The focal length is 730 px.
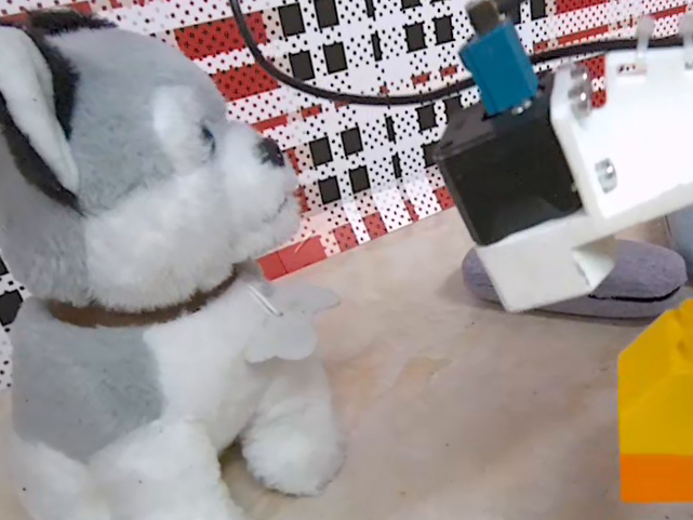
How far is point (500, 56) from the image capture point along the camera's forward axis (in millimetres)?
175

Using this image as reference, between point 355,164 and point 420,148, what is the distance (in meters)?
0.069

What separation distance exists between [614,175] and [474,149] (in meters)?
0.034

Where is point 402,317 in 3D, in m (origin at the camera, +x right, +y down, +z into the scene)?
(0.045, 0.040, 0.535)

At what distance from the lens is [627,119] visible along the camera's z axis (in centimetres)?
16.6

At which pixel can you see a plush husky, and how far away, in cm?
(136, 327), 34.0 cm

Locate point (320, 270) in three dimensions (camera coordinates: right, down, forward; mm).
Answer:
(-13, 11, 632)

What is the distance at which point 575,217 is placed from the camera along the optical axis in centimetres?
17.2

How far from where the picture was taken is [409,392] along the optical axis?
0.453 metres

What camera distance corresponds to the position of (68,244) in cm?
31.7

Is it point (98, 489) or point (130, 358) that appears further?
point (98, 489)

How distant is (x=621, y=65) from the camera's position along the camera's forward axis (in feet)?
0.557

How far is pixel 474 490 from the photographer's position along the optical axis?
366mm

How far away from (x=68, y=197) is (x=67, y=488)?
0.139 m

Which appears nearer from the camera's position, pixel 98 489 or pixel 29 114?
pixel 29 114

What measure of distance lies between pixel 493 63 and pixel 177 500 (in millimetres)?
244

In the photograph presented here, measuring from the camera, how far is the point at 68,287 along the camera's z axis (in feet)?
1.073
